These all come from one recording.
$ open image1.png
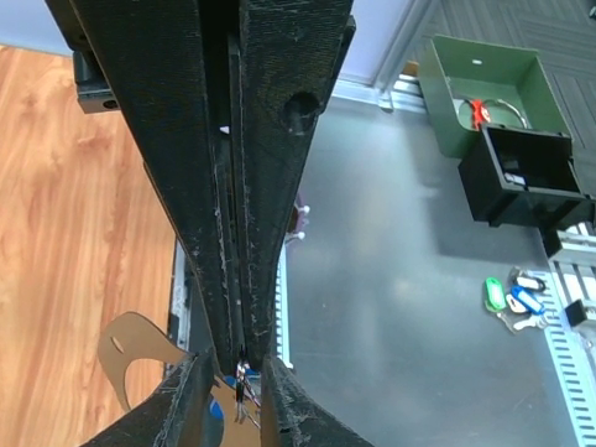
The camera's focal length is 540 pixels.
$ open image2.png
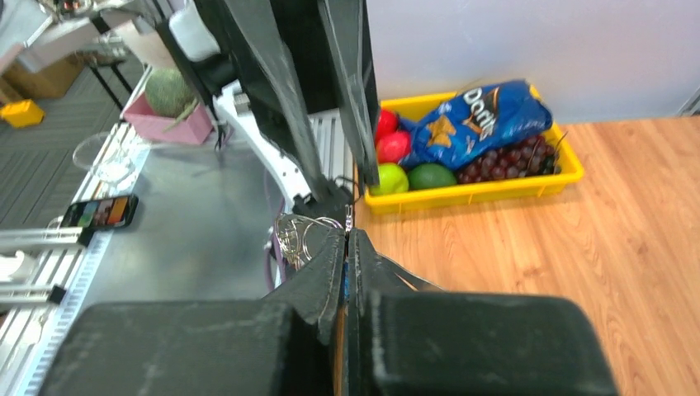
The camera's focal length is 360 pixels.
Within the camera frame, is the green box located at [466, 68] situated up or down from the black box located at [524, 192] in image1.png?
Up
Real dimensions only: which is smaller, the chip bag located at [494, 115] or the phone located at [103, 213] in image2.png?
The phone
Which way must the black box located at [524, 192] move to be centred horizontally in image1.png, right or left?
Left
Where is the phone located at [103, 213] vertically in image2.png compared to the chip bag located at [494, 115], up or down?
Down
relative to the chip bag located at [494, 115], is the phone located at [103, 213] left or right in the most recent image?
Left
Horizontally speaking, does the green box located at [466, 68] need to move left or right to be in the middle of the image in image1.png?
Left
